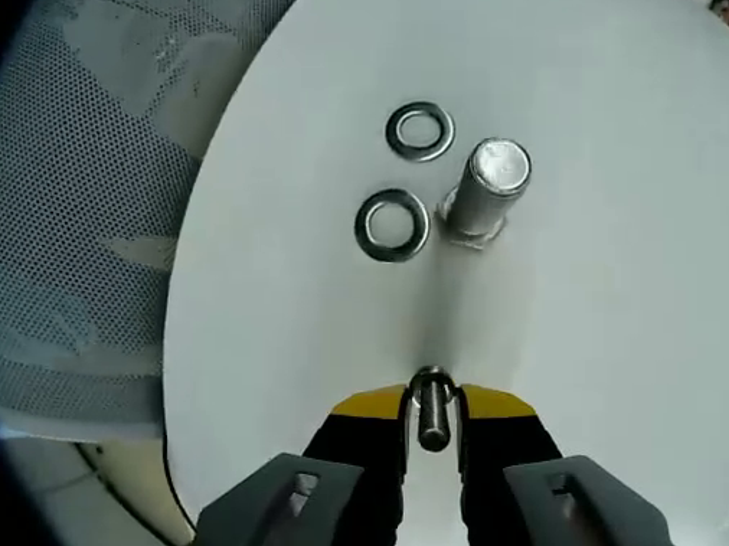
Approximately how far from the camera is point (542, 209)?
131 millimetres

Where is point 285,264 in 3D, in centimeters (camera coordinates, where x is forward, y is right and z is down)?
(15.7, -4.2, -0.4)

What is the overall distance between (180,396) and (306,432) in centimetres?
9.8

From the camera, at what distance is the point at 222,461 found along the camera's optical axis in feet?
0.537

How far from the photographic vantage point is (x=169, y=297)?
0.576 feet

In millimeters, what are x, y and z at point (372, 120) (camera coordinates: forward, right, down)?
(153, 2, -83)

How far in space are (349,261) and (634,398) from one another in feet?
0.598

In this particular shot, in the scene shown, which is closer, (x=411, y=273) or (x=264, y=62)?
(x=411, y=273)

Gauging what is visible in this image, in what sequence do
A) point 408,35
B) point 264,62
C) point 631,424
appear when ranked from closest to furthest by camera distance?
point 631,424
point 408,35
point 264,62

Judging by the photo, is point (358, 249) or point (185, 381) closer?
point (358, 249)

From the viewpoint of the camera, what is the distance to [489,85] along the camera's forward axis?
5.52 inches

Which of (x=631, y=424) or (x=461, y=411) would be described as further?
(x=631, y=424)

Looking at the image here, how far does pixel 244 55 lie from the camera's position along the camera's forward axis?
0.197m

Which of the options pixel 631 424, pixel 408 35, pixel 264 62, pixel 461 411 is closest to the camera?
pixel 461 411

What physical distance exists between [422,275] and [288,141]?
0.354 feet

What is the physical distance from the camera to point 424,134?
14.5 cm

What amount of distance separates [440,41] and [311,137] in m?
0.104

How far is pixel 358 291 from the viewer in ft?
0.487

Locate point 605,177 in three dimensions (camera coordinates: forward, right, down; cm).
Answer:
(12.4, 13.2, -5.2)

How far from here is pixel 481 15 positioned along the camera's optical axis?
0.144 m

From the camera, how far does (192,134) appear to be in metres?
0.190

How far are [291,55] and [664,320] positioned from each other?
298 mm

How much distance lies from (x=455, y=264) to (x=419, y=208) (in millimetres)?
32
